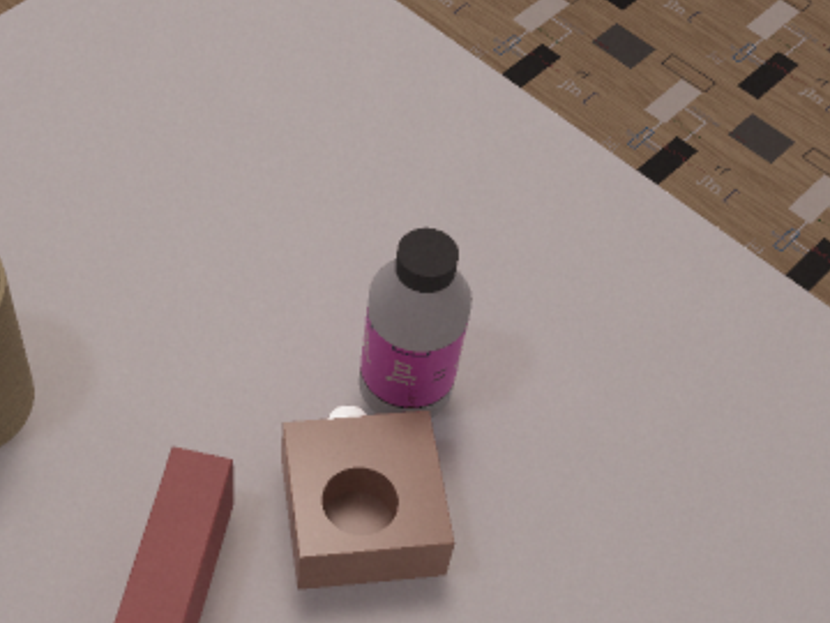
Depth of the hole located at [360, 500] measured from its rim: 1 inch
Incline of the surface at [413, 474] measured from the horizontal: 0 degrees
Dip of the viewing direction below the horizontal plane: 54 degrees
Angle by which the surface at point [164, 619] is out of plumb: 90 degrees
